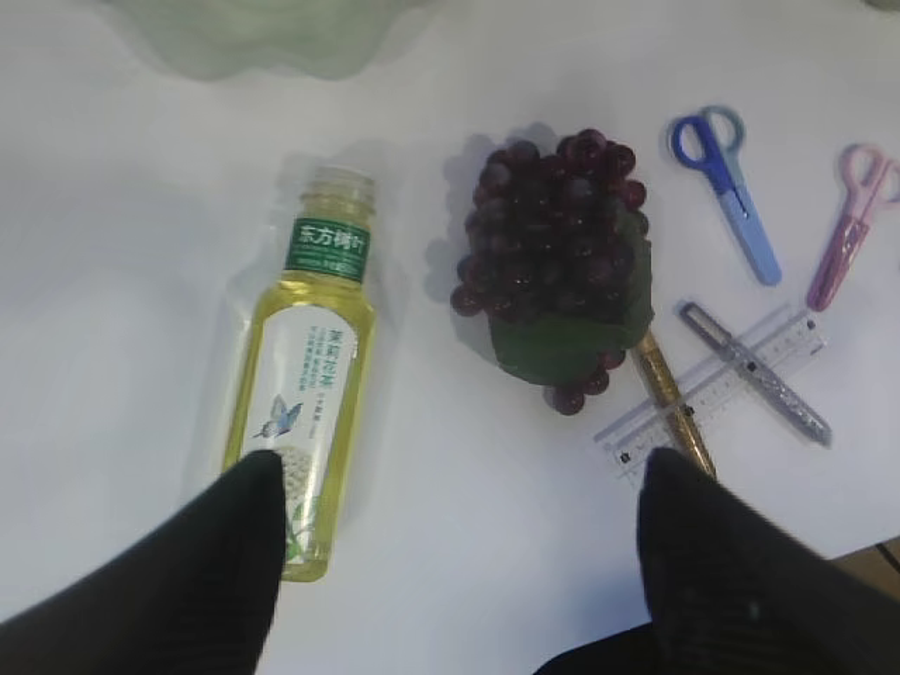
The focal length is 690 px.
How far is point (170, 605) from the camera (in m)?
0.075
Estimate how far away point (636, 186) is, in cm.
39.4
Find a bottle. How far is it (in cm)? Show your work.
Position in the image: (314, 319)
Edges: (246, 361), (362, 383)
Size in pixels = sqrt((362 - 246)**2 + (383 - 361)**2) = 118 px
True size ~ 5.6 cm
Depth = focal length * true size / size in pixels = 690 * 5.6 / 118 = 32.7 cm
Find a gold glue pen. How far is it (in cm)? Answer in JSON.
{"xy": [657, 376], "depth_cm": 41.9}
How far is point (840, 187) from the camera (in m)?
0.464
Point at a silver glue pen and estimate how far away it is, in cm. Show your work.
Position in the image: (733, 352)
Edges: (684, 306), (829, 442)
Size in pixels = sqrt((829 - 684)**2 + (442 - 306)**2) = 199 px
True size ~ 12.9 cm
Depth = focal length * true size / size in pixels = 690 * 12.9 / 199 = 44.7 cm
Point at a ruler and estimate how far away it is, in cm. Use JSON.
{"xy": [785, 341], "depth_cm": 44.3}
